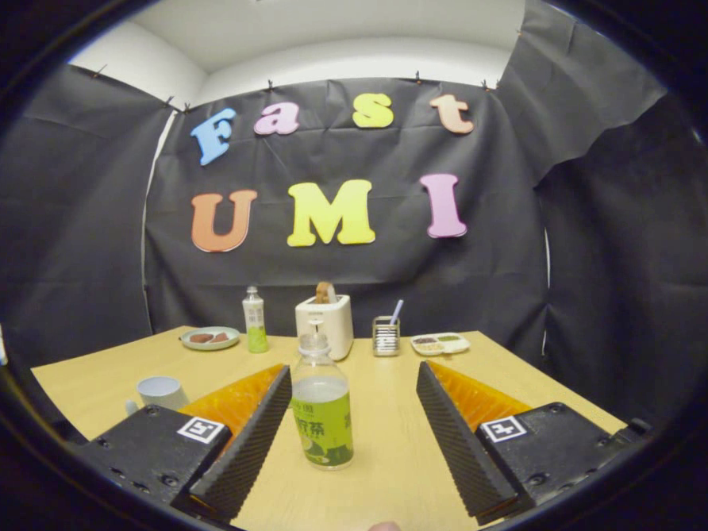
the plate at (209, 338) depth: 68.2 cm
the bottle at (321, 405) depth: 19.2 cm
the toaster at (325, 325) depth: 61.3 cm
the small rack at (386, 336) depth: 66.9 cm
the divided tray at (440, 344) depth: 63.8 cm
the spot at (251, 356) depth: 60.1 cm
